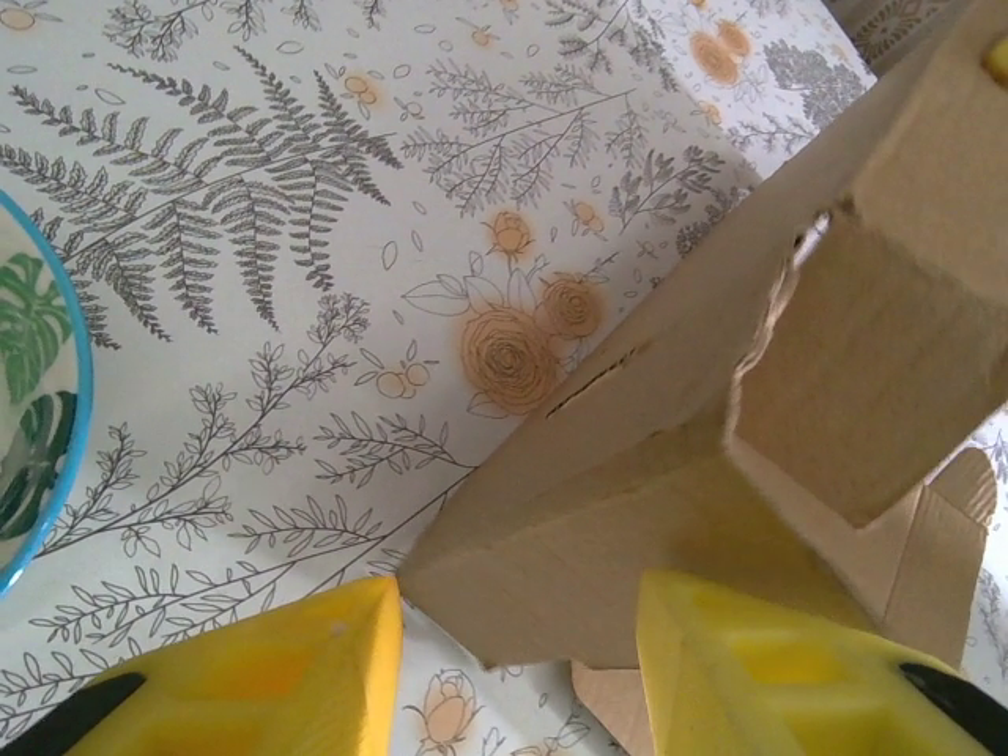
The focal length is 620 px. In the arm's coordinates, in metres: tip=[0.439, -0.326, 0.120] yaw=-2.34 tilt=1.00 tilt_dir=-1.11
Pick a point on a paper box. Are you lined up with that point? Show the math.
Paper box: at (526, 567)
Spot straight below the gripper: (359, 641)
Offset right in the image ≈ 0.015 m
Offset up in the image ≈ 0.010 m
Image right, in the arm's axes = (cos(yaw), sin(yaw)) = (cos(-2.34), sin(-2.34)) = (-0.696, -0.718)
Image up, in the arm's axes = (-sin(yaw), cos(yaw)) = (0.718, -0.696)
Move = offset right * image right + offset up * image up = 0.015 * (-0.696, -0.718) + 0.010 * (0.718, -0.696) = (-0.003, -0.018) m
New position = tip + move = (0.439, -0.326) + (-0.003, -0.018) = (0.436, -0.344) m
Length of the move = sqrt((-0.003)^2 + (-0.018)^2) = 0.018 m
Lined up (within 0.02 m)? 0.018 < 0.02, so yes
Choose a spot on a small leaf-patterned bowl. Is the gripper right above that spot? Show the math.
Small leaf-patterned bowl: at (43, 331)
Spot straight below the gripper: (359, 641)
Offset right in the image ≈ -0.081 m
Offset up in the image ≈ 0.051 m
Image right, in the arm's axes = (cos(yaw), sin(yaw)) = (cos(-2.34), sin(-2.34)) = (-0.696, -0.718)
Image up, in the arm's axes = (-sin(yaw), cos(yaw)) = (0.718, -0.696)
Move = offset right * image right + offset up * image up = -0.081 * (-0.696, -0.718) + 0.051 * (0.718, -0.696) = (0.093, 0.023) m
New position = tip + move = (0.439, -0.326) + (0.093, 0.023) = (0.532, -0.303) m
Length of the move = sqrt(0.093^2 + 0.023^2) = 0.096 m
Lined up (within 0.02 m)? 0.096 >= 0.02, so no
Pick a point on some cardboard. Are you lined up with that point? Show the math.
Cardboard: at (939, 531)
Spot straight below the gripper: (359, 641)
Offset right in the image ≈ 0.245 m
Offset up in the image ≈ 0.047 m
Image right, in the arm's axes = (cos(yaw), sin(yaw)) = (cos(-2.34), sin(-2.34)) = (-0.696, -0.718)
Image up, in the arm's axes = (-sin(yaw), cos(yaw)) = (0.718, -0.696)
Move = offset right * image right + offset up * image up = 0.245 * (-0.696, -0.718) + 0.047 * (0.718, -0.696) = (-0.137, -0.209) m
New position = tip + move = (0.439, -0.326) + (-0.137, -0.209) = (0.302, -0.535) m
Length of the move = sqrt((-0.137)^2 + (-0.209)^2) = 0.250 m
Lined up (within 0.02 m)? 0.250 >= 0.02, so no
